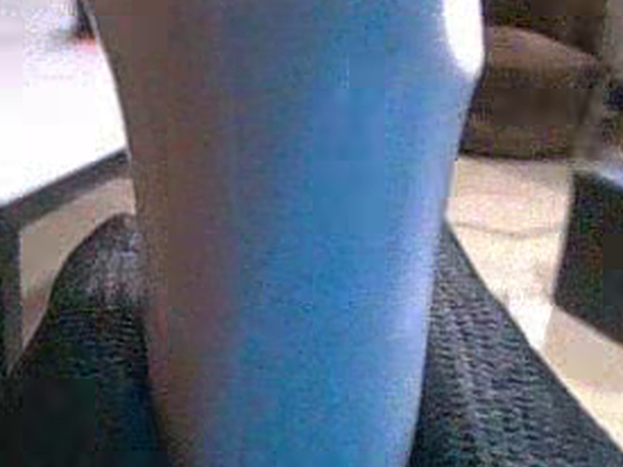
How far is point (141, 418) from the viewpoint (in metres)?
0.065

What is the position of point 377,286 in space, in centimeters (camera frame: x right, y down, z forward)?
(0.4, 0.3, 5.7)

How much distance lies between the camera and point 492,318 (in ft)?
0.239

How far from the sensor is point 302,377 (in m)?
0.058

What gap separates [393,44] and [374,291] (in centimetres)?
1.5

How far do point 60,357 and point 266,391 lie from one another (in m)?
0.018

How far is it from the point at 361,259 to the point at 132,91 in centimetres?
1.7

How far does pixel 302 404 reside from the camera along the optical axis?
5.9 cm

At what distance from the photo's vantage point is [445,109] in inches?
2.25

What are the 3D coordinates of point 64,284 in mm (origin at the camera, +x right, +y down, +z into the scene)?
(-20, 4, 75)

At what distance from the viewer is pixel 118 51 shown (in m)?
0.056

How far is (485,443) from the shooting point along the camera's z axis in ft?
0.211

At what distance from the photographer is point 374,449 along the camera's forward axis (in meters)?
0.062

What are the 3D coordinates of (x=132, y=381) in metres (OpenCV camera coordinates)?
(-0.013, 0.011, 0.066)

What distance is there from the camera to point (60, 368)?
6.6 centimetres
